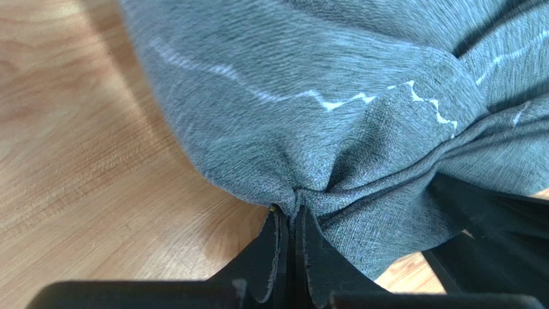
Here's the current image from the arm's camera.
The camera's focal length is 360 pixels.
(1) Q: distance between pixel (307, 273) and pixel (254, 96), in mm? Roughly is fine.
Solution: 64 millimetres
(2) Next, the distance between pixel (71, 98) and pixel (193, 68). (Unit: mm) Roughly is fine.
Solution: 34 millimetres
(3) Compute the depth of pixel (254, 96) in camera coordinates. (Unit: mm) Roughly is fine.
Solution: 121 millimetres
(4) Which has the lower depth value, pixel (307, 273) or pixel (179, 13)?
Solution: Pixel (307, 273)
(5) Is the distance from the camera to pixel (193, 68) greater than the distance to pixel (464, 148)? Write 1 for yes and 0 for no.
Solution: 0
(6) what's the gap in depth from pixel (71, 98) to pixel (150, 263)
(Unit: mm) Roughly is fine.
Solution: 34 millimetres
